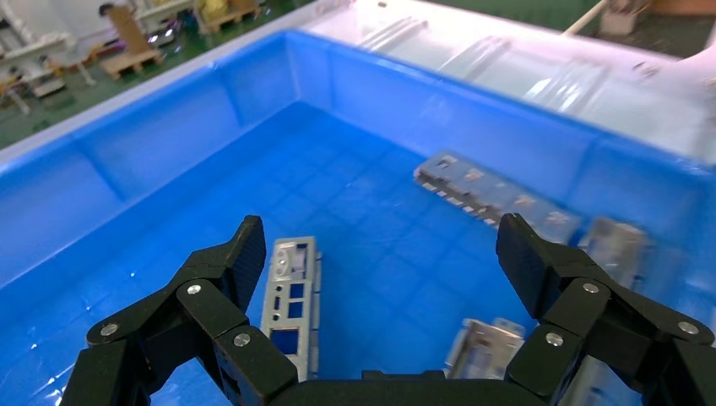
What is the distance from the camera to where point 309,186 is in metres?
0.316

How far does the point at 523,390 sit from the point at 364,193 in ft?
0.798

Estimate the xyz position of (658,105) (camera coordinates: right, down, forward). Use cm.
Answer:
(32.4, -11.0, 39.3)

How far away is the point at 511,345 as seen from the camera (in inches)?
7.79

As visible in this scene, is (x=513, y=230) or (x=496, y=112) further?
(x=496, y=112)

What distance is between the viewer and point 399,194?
0.991 feet

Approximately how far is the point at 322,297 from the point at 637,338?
0.180 m

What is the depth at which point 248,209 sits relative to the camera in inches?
11.94

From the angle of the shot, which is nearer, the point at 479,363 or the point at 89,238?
the point at 479,363

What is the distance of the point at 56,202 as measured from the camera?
0.881 feet

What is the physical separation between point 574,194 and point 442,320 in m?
0.130

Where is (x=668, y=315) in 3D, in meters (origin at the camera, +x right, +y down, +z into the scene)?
(0.082, 0.028, 0.096)

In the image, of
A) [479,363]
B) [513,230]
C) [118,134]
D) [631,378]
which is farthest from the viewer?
[118,134]

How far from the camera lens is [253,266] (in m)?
0.141

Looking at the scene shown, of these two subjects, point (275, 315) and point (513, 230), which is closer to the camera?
point (513, 230)

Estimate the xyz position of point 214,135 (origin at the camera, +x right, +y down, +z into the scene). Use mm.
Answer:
(-137, -68, 347)

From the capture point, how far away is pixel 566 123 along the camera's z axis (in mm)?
235

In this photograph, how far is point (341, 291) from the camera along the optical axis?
0.811ft

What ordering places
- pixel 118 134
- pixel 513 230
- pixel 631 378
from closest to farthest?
pixel 631 378, pixel 513 230, pixel 118 134

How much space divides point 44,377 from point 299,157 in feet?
0.770

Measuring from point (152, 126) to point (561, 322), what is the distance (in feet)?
1.038

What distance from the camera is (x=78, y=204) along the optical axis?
11.04 inches

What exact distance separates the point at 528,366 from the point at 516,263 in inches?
2.84
